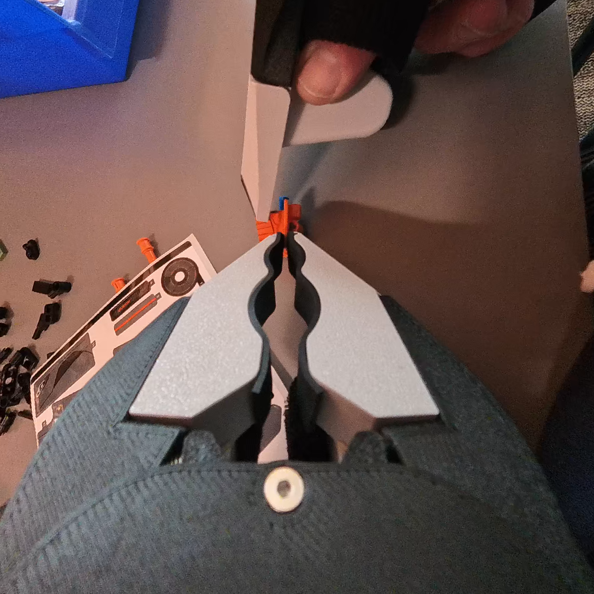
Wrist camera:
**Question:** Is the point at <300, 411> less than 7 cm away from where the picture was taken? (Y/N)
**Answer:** N

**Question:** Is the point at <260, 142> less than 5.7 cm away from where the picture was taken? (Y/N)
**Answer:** N

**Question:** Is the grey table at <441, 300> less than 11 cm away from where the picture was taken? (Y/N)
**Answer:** N

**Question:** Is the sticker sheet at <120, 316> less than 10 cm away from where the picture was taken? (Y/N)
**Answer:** N

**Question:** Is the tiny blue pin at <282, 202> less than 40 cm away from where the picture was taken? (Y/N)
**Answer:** Y

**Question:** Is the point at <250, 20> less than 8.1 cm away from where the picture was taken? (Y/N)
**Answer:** N

